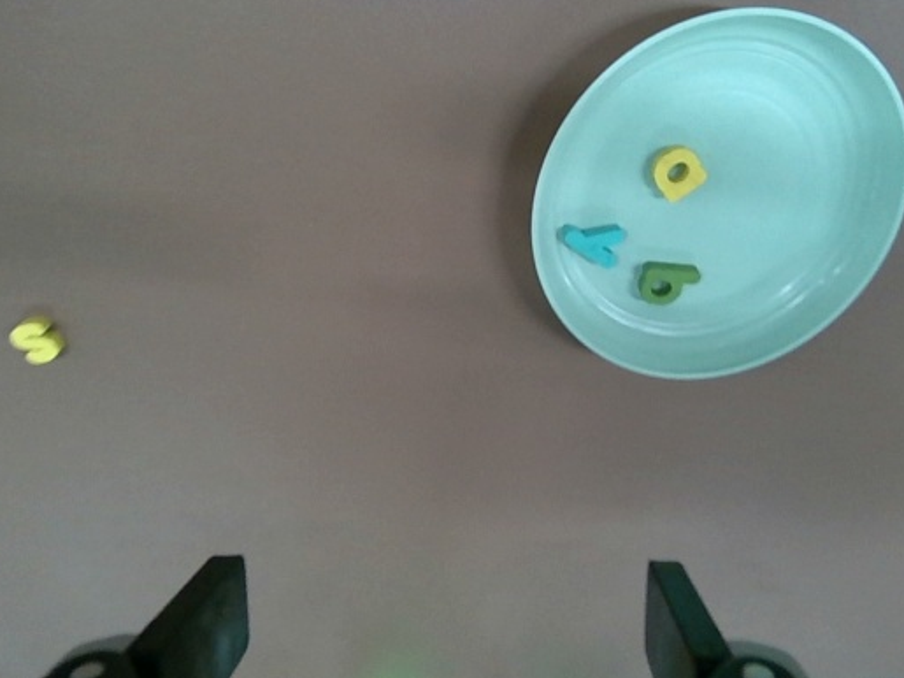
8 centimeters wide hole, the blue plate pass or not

nope

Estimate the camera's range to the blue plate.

Along the camera's viewing axis, the blue plate is 34.5 centimeters out.

